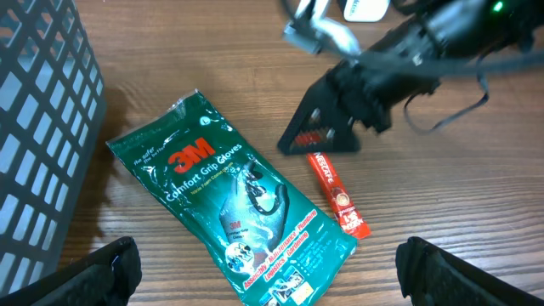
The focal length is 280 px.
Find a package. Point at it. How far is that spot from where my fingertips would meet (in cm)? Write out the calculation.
Where the fingertips would meet: at (269, 251), depth ≈ 9.5 cm
Package: at (280, 247), depth ≈ 30.1 cm
Forward = object depth - fingertip depth = 30.1 - 9.5 = 20.6 cm
Right of the fingertips ≈ 1.0 cm
Down from the fingertips ≈ 6.9 cm
Distance = √(forward² + right² + down²) = √(20.6² + 1.0² + 6.9²) = 21.7 cm
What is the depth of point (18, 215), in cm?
20.9
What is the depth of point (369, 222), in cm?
34.7
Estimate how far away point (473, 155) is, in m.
0.419
